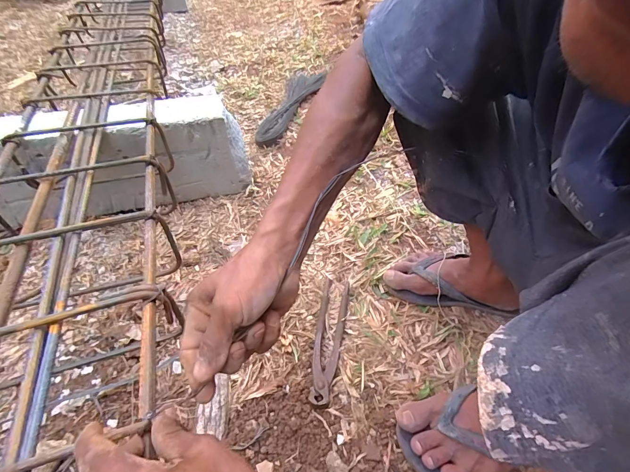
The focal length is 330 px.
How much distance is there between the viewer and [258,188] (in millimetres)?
762

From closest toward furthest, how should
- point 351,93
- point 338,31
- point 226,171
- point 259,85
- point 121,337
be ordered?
1. point 351,93
2. point 121,337
3. point 226,171
4. point 259,85
5. point 338,31

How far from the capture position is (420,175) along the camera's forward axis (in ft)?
1.43

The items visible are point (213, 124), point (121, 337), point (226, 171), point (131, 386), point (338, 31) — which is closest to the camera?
point (131, 386)

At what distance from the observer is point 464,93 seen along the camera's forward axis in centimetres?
26.6

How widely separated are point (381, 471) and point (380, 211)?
46.4cm

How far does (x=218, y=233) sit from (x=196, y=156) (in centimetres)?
16.1

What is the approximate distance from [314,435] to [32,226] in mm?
454

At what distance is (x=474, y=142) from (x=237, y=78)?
0.97m

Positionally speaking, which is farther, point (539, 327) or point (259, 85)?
point (259, 85)

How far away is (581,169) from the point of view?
220 mm

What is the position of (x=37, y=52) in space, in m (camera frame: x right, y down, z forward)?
(-0.979, -0.648, 1.157)

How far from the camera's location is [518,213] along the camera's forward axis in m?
0.38

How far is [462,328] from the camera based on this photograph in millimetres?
538

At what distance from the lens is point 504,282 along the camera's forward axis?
48.4 centimetres

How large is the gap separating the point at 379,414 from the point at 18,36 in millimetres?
1765

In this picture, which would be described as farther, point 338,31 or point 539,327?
point 338,31

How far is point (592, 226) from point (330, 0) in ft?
5.57

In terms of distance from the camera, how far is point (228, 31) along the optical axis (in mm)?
1404

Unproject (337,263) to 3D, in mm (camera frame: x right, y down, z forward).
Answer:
(43, 52, 624)

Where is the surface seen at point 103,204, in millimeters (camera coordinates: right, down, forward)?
(-431, -64, 669)

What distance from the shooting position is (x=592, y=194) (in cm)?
21.7

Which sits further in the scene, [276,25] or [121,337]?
[276,25]
